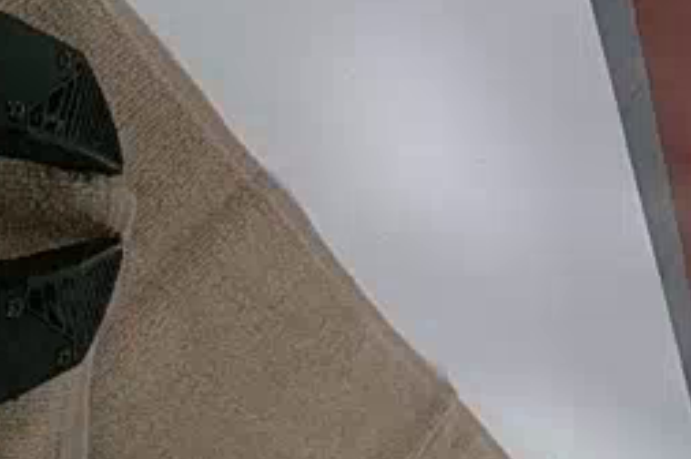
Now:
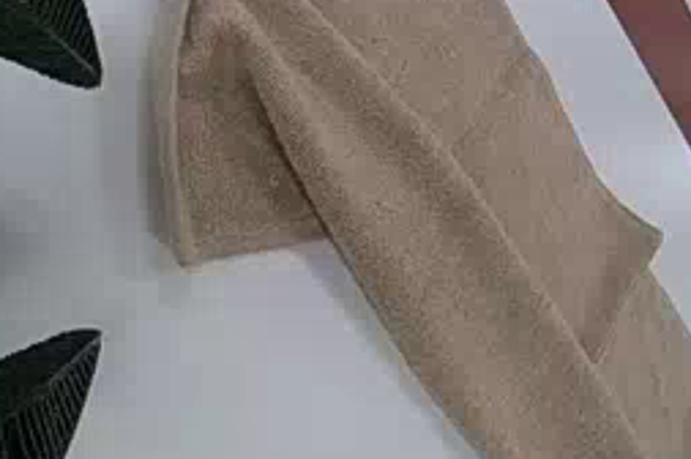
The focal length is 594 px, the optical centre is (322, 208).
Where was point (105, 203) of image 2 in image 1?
out of view
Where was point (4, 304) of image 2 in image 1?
out of view
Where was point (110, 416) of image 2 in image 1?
out of view
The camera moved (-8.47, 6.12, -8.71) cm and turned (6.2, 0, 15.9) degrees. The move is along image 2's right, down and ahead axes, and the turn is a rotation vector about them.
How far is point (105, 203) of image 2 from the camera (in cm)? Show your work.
Match in image 1: out of view, so can't triangulate
Depth by eye ≈ 22.4 cm
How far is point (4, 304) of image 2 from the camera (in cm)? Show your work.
Match in image 1: out of view, so can't triangulate
Depth by eye ≈ 19.9 cm
